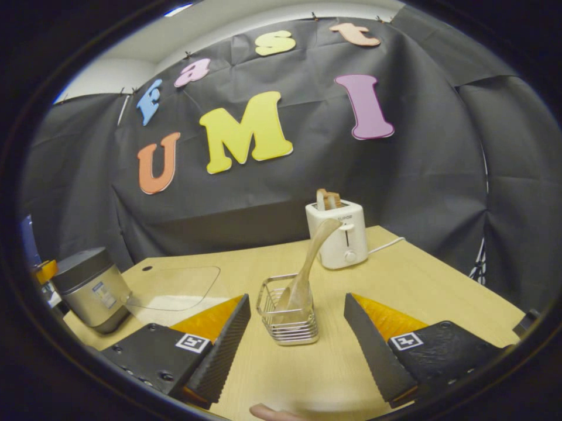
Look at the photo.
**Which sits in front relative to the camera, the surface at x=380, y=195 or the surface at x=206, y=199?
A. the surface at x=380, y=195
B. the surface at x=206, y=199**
A

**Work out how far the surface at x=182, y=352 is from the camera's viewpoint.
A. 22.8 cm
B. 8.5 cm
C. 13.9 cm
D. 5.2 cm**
D

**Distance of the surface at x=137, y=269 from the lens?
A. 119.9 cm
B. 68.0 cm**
B

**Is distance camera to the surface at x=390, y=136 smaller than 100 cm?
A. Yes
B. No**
A

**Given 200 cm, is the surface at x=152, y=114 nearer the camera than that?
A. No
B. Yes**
B

